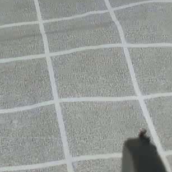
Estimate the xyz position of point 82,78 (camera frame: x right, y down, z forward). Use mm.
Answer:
(-2, -5, 313)

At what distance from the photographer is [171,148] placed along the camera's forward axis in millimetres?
278

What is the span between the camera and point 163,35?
0.341m

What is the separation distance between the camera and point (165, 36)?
0.340m

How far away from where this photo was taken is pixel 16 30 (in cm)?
34.3

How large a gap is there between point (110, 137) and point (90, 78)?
0.149 ft

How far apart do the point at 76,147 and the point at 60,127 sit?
0.016 meters

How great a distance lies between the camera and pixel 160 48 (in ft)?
1.088

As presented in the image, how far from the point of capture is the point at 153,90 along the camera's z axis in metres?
0.307

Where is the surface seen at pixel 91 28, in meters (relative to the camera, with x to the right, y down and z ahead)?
(0.003, -0.039, 0.345)

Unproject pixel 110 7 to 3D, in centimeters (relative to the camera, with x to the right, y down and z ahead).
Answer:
(1.7, -5.5, 36.2)

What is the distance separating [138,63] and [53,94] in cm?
5.8

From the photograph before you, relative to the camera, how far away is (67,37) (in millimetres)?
338

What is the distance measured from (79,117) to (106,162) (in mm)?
32

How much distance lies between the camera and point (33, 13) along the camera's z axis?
0.356 metres

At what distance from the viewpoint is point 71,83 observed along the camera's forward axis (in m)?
0.309

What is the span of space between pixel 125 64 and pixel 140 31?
34mm
